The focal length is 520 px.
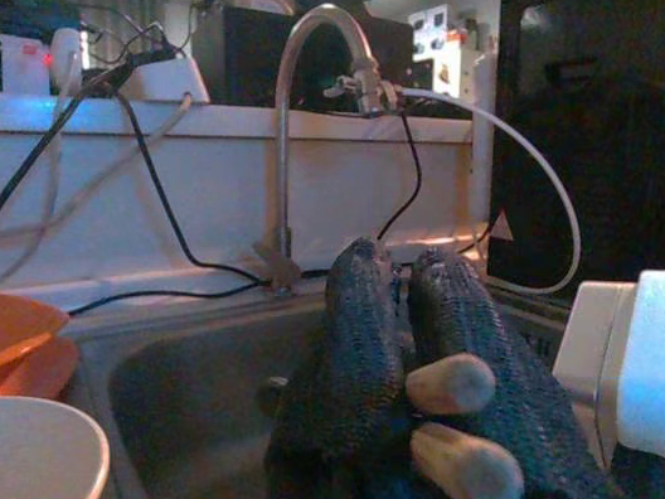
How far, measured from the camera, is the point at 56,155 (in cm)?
52.6

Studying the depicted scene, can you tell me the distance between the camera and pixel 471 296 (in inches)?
2.93

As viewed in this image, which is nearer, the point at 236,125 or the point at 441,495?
the point at 441,495

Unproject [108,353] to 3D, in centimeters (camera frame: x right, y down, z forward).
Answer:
(-20.7, 9.6, 48.2)

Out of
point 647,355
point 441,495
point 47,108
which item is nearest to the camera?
point 441,495

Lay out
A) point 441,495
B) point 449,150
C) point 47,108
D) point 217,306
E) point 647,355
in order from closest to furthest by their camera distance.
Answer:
1. point 441,495
2. point 647,355
3. point 47,108
4. point 217,306
5. point 449,150

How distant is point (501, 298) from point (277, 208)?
31.4 cm

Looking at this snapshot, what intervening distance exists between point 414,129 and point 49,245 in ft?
1.623

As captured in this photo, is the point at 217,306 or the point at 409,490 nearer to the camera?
the point at 409,490

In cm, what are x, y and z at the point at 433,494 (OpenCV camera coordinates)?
(1.3, 3.0, 6.3)

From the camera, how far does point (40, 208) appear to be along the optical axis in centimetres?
53.6

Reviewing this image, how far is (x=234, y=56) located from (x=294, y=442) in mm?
708

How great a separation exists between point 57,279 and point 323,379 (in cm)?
57.8

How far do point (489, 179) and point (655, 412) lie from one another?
66.0 cm

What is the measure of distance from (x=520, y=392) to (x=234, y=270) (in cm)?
59.5

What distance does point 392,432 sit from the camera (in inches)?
2.46

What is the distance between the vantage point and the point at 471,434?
0.201 feet

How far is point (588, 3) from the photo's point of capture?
0.566m

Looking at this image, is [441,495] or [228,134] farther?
[228,134]

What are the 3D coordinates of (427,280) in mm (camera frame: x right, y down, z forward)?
(15, 5, 81)

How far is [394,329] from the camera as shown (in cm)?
7.3

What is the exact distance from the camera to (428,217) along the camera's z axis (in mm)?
821

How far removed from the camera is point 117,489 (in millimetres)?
296
